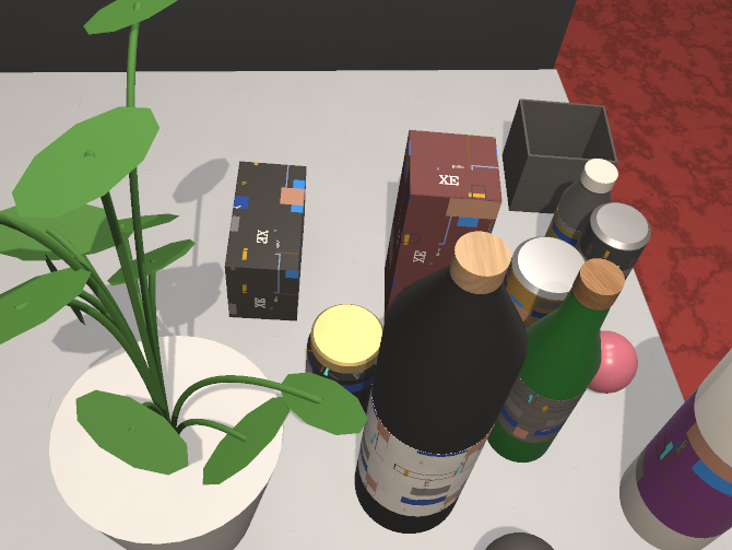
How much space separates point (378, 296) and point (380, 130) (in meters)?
0.229

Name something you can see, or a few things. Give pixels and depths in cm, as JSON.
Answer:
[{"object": "bin", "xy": [552, 138], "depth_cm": 89.1}, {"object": "bottle", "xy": [557, 365], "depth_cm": 57.6}, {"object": "box", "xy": [439, 203], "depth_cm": 62.4}]

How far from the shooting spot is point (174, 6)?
3.002ft

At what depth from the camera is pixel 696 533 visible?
618 millimetres

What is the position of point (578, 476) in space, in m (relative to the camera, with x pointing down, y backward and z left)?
(0.173, -0.691, -0.183)

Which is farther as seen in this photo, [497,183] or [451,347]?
[497,183]

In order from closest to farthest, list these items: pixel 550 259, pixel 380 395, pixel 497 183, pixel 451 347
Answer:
pixel 451 347
pixel 380 395
pixel 497 183
pixel 550 259

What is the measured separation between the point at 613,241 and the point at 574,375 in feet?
0.499

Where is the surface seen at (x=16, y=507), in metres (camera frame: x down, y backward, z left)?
(0.181, -0.636, 0.271)

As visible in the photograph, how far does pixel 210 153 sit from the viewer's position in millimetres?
876

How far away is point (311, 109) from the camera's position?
93.1cm

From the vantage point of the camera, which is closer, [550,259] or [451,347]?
[451,347]

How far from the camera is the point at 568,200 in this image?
738 millimetres

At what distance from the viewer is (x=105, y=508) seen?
506mm

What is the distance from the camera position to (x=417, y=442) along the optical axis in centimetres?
51.7

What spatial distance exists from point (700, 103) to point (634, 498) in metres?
2.127

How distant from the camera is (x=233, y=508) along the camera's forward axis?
51.3cm

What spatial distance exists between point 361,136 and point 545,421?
41.7 centimetres
